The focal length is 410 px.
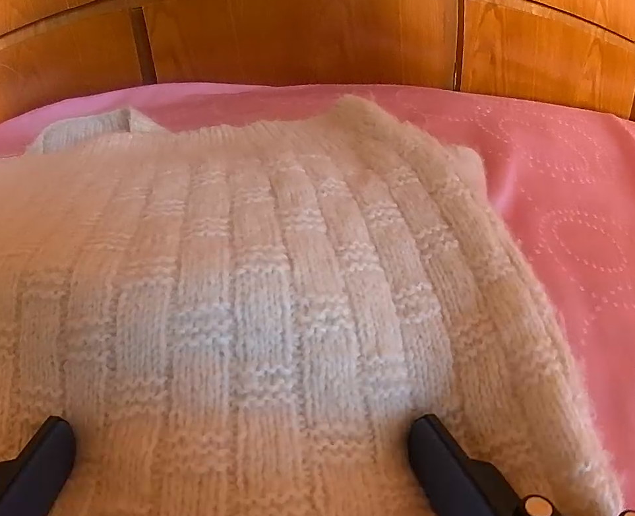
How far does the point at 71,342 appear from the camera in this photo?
0.102 metres

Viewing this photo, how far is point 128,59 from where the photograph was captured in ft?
1.327

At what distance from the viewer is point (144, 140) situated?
0.197 metres

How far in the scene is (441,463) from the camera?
0.282 feet

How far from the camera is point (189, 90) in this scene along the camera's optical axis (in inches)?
16.44

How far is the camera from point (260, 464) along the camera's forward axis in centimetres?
8.9

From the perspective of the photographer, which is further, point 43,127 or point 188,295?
point 43,127

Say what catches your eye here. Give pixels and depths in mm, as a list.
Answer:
- cream knitted sweater (186,298): 112 mm

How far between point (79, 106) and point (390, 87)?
0.346m

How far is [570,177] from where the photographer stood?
276 mm

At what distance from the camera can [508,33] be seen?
42.7 centimetres

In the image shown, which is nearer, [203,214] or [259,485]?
[259,485]

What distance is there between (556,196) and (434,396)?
217mm

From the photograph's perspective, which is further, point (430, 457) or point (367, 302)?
point (367, 302)

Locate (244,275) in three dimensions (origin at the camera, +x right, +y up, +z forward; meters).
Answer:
(-0.021, -0.005, 0.120)

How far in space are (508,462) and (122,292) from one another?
0.120 meters

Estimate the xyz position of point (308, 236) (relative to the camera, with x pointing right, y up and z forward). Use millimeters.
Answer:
(-3, 7, 136)

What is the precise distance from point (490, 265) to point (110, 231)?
0.429 feet
